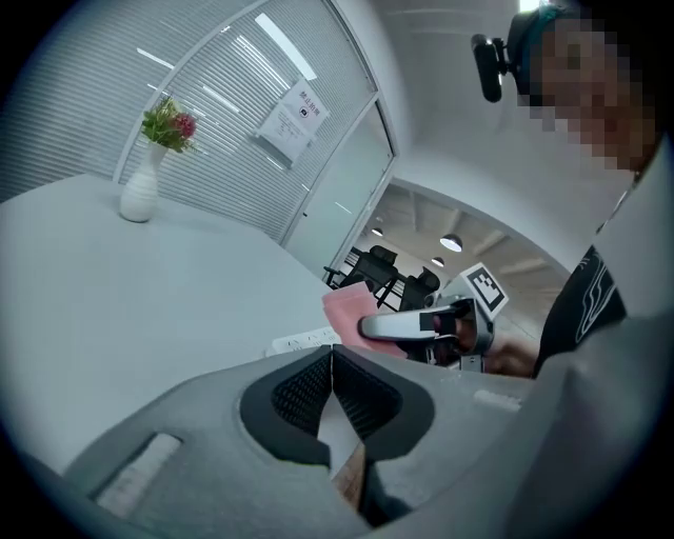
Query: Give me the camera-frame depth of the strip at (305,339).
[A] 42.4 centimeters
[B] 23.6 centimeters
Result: B
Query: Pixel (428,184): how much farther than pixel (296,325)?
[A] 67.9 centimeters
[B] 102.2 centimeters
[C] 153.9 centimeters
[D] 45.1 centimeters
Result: C
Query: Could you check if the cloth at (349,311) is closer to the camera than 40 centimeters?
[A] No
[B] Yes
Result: B
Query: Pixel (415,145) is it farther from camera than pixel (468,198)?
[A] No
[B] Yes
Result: B
